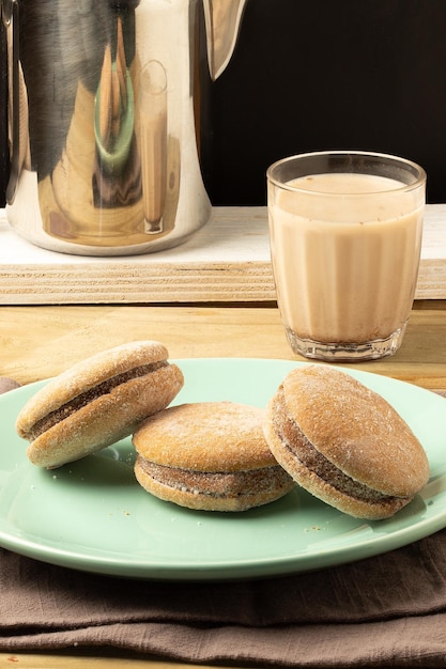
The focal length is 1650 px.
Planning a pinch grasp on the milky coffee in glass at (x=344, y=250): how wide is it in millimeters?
~70 mm
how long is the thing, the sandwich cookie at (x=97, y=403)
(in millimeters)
~63 mm
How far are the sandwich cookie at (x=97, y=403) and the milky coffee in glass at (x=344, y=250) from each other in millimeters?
~192 mm
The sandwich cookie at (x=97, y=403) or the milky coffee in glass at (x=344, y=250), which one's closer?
the sandwich cookie
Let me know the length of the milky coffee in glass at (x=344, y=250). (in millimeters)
~98 mm
